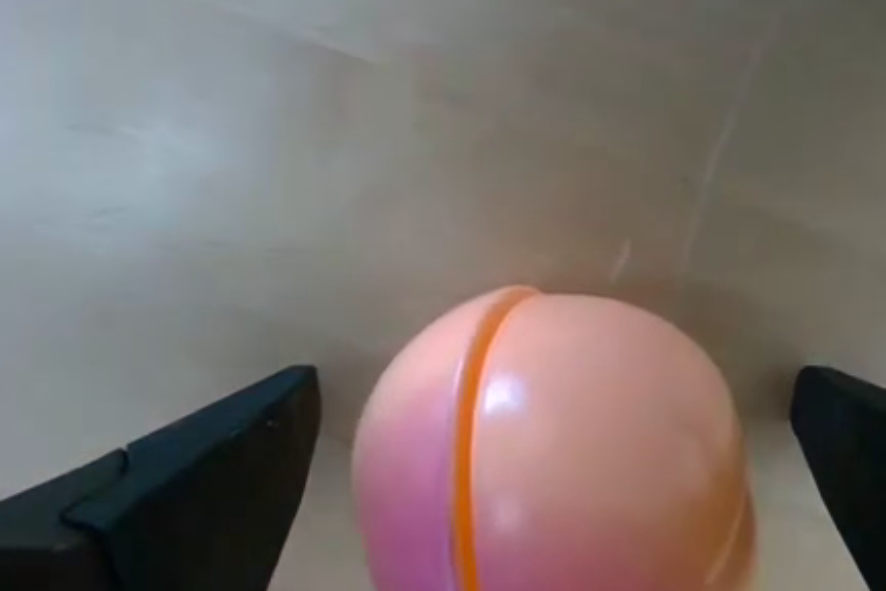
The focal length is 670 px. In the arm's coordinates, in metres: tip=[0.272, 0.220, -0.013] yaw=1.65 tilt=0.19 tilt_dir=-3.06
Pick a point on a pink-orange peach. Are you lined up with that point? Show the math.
Pink-orange peach: pixel (550, 475)
Where the gripper would land: (575, 401)
Gap right in the picture ≈ -0.006 m
Gap up in the picture ≈ 0.004 m
Picture right, in the arm's axes = (cos(yaw), sin(yaw)) = (cos(1.65), sin(1.65)) = (-0.079, 0.997)
Picture up, in the arm's axes = (-sin(yaw), cos(yaw)) = (-0.997, -0.079)
Move = gap right · picture right + gap up · picture up = -0.006 · (-0.079, 0.997) + 0.004 · (-0.997, -0.079) = (-0.004, -0.006) m
Target = tip + move = (0.272, 0.220) + (-0.004, -0.006) = (0.268, 0.214) m
Length of the move = √((-0.004)² + (-0.006)²) = 0.007 m
Lined up (within 0.02 m)? 0.007 < 0.02, so yes
